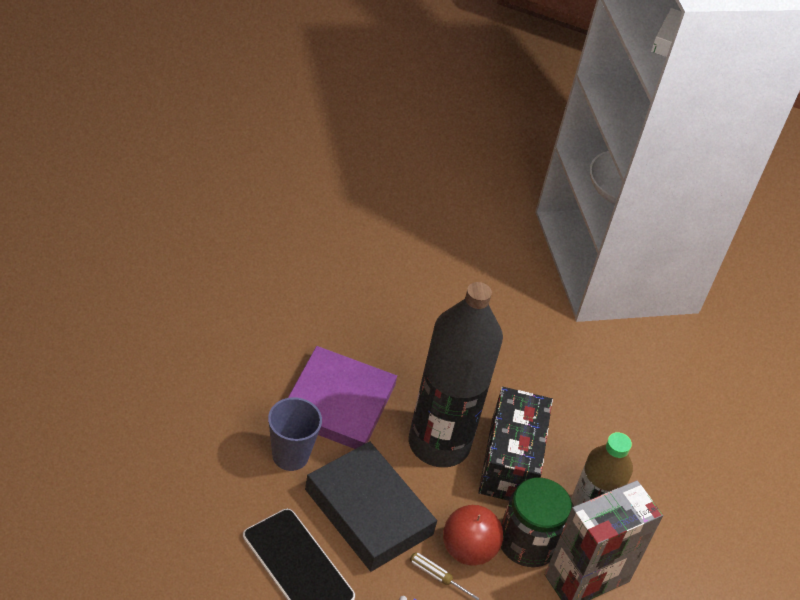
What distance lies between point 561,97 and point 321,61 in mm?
432

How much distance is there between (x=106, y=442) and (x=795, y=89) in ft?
3.351

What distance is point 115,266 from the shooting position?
2.011 m

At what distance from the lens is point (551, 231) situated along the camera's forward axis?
85.76 inches

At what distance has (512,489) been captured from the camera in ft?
5.921

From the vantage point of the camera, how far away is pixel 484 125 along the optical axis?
7.682ft

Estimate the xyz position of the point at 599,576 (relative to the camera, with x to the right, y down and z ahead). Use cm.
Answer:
(24.9, 34.5, 169.3)

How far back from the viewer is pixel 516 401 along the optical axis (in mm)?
1846

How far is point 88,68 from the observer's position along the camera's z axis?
7.552 feet

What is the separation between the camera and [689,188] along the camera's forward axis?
6.179ft

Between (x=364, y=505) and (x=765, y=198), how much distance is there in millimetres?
980

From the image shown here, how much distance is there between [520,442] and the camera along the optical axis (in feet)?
5.906

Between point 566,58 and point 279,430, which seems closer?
point 279,430

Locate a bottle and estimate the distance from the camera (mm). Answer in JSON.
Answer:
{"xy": [456, 379], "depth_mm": 1707}

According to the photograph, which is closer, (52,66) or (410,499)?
(410,499)

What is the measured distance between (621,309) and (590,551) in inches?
20.89

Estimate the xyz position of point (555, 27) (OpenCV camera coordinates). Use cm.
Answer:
(29.4, -51.5, 256.1)

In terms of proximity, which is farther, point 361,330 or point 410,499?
point 361,330
